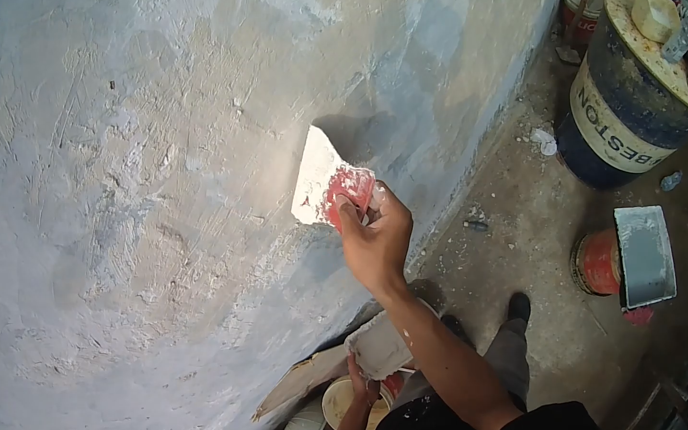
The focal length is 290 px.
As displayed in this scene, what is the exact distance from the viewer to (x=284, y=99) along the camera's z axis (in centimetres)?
29.5

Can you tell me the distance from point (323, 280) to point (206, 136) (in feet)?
1.514

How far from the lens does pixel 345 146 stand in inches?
16.92

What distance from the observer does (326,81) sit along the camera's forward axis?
32.6 cm

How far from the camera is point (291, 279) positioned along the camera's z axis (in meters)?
0.530

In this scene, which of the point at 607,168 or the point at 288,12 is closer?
the point at 288,12

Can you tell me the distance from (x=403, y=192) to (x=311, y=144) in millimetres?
432

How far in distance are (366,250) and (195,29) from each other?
0.252 meters

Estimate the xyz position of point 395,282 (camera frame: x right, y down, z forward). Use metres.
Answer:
(0.050, 0.066, 0.282)

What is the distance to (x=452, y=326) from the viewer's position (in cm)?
124.7

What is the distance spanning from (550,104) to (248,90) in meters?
1.768

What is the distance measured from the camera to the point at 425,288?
4.569 ft

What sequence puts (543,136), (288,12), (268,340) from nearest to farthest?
(288,12)
(268,340)
(543,136)

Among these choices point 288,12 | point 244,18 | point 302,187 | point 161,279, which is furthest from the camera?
point 302,187

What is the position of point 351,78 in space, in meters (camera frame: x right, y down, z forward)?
(0.008, -0.178, 0.354)

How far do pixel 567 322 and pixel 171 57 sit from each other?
1660 millimetres

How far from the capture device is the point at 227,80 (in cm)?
23.0

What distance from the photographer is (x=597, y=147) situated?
34.27 inches

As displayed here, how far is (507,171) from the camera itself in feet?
4.362

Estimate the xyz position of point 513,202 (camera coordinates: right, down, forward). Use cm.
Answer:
(84.3, -6.7, 129.4)

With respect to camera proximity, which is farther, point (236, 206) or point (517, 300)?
point (517, 300)

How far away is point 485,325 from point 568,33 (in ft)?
6.324
